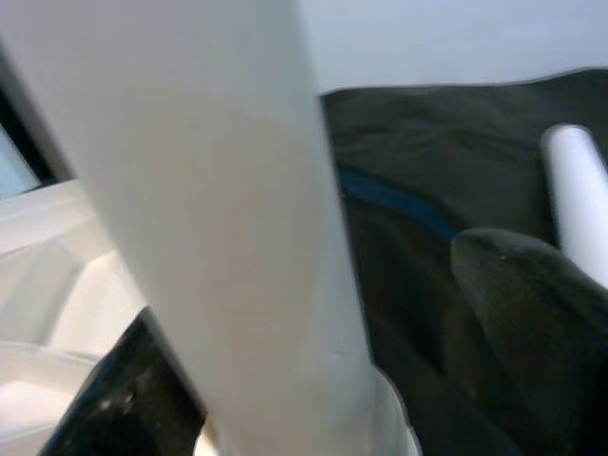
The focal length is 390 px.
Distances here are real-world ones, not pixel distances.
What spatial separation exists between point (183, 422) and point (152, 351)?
0.62 inches

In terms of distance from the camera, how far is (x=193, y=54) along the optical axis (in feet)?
0.181

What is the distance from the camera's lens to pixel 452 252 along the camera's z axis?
101mm

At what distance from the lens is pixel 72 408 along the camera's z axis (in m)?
0.060

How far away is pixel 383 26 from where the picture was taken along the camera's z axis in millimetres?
395

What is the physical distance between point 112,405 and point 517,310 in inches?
2.85

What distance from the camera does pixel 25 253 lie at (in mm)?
272

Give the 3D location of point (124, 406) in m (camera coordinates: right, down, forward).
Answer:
(-0.028, 0.029, 0.060)

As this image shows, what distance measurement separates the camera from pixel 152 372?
0.210 ft

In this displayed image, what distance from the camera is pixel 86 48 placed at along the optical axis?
0.185ft

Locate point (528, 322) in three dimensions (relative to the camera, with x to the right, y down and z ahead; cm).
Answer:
(4.1, 1.8, 7.0)

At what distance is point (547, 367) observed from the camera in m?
0.066

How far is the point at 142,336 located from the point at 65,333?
0.644ft

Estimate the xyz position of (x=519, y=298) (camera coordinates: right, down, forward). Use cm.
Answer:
(4.1, 1.4, 7.3)

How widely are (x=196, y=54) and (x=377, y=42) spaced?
394 mm

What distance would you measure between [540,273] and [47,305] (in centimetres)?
26.9

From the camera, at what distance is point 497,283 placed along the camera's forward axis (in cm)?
7.8
